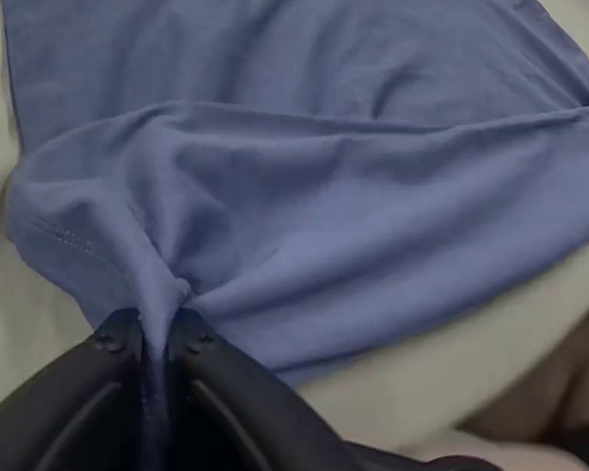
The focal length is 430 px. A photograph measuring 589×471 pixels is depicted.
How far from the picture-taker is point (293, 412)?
0.09 meters

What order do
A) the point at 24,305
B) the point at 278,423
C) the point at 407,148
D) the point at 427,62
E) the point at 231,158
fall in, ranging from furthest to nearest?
the point at 427,62
the point at 407,148
the point at 231,158
the point at 24,305
the point at 278,423

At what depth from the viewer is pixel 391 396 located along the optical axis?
8.05 inches

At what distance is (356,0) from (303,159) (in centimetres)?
16.9

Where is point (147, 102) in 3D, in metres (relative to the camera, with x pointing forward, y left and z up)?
(0.187, 0.068, 0.062)

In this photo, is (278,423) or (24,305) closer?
(278,423)

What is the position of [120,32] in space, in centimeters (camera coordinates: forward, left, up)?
(21.2, 9.6, 11.5)

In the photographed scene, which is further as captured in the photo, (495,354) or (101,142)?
(495,354)

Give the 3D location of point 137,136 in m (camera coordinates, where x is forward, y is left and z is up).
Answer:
(0.164, 0.063, 0.040)

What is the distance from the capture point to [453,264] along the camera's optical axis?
23.6 cm

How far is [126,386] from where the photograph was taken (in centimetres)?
8.5

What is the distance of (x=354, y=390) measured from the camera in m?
0.20

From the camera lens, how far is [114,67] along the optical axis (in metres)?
0.20

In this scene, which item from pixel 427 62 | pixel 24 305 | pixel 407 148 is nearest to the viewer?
pixel 24 305

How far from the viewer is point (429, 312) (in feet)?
0.71

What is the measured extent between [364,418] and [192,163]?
5.46 inches

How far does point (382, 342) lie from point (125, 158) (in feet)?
0.46

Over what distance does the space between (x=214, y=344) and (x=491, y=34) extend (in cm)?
41.2

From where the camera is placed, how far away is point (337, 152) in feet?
0.72

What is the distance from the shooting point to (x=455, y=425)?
215 mm

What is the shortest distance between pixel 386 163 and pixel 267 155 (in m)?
0.08

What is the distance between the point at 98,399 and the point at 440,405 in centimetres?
18.7

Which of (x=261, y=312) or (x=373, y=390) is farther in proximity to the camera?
(x=373, y=390)
